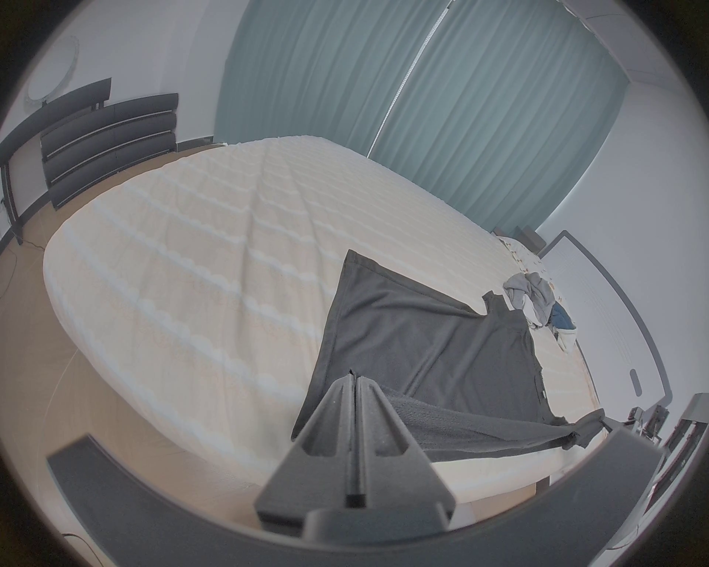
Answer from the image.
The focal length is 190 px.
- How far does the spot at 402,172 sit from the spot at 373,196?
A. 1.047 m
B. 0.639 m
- A. 1.047 m
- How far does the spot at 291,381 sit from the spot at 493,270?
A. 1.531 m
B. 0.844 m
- B. 0.844 m
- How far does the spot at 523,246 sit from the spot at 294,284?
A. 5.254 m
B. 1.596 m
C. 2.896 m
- B. 1.596 m
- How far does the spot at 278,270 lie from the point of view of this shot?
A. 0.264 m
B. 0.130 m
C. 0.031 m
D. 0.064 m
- A. 0.264 m
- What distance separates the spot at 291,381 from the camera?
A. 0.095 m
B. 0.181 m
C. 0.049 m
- B. 0.181 m
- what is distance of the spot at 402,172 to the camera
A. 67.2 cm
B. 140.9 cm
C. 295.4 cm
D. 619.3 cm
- B. 140.9 cm
